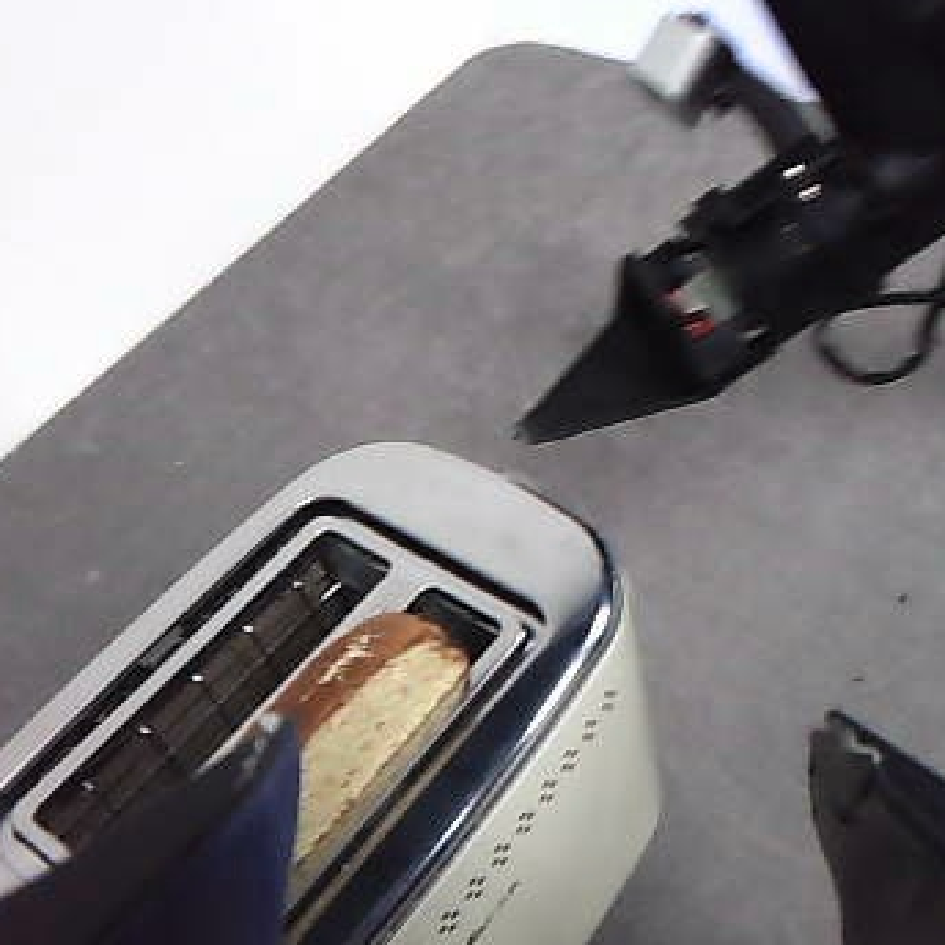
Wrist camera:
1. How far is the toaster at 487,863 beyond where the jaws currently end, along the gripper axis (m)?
0.225 meters.
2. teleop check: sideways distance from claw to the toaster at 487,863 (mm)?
Left 23 millimeters.
